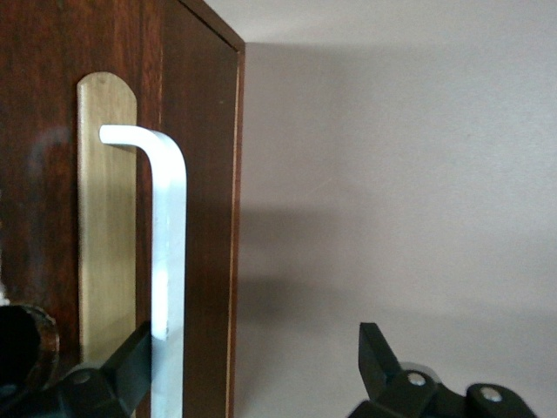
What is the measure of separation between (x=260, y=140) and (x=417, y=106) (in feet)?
0.398

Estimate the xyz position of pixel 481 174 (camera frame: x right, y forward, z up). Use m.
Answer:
(0.137, 0.230, 0.026)

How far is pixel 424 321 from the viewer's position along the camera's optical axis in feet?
0.816

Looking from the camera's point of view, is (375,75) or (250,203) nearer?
(375,75)

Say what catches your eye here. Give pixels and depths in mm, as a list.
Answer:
- light-wood plate (106, 217): 141 mm

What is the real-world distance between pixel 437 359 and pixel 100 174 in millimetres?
252

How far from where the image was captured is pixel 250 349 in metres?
0.297

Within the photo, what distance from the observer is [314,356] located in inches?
10.95

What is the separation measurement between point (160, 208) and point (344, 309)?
18.6 centimetres

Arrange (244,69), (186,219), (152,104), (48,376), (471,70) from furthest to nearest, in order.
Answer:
(244,69), (471,70), (186,219), (152,104), (48,376)

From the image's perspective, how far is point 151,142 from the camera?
12.8 centimetres

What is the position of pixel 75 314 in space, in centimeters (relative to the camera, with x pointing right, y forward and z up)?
(-8.1, 13.2, -4.0)

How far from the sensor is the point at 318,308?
0.899ft

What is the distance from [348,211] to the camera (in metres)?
0.260

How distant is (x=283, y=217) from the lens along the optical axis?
0.909ft

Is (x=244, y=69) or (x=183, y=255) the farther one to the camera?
(x=244, y=69)

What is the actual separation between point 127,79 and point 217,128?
89mm

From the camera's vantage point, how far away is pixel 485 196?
23.0 centimetres
